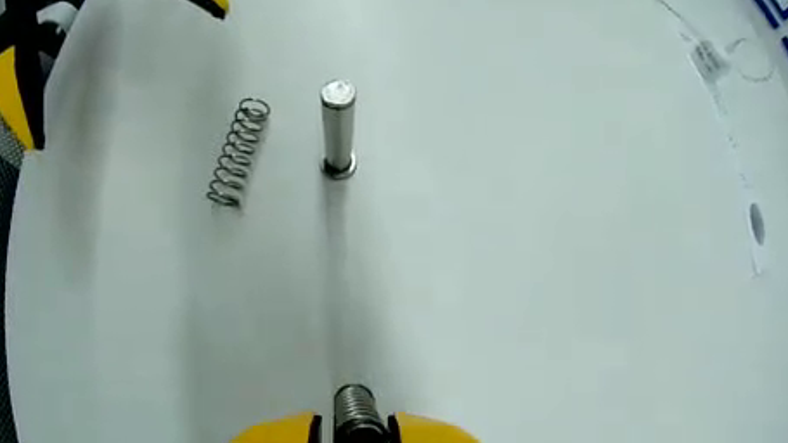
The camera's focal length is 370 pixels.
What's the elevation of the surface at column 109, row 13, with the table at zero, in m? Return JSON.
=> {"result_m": 0.000}
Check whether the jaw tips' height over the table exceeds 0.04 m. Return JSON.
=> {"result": false}
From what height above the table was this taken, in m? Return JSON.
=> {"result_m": 0.156}
